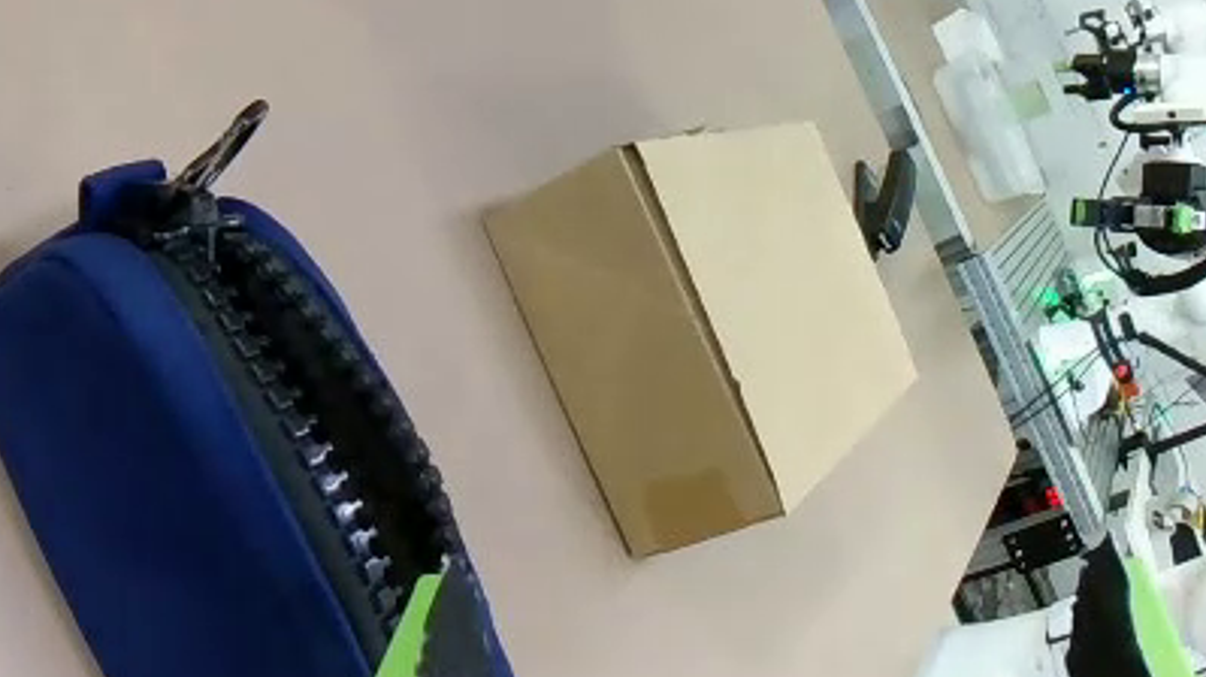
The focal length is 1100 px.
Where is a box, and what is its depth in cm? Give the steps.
Pixel: (690, 276)
Edge pixels: (635, 142), (793, 505)
Size in pixels = sqrt((793 - 635)**2 + (505 - 142)**2) = 396 px
True size ~ 17.8 cm
Depth = focal length * true size / size in pixels = 1100 * 17.8 / 396 = 49.4 cm
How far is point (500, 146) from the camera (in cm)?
55.8
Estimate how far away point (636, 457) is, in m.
0.50
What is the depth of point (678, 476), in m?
0.49
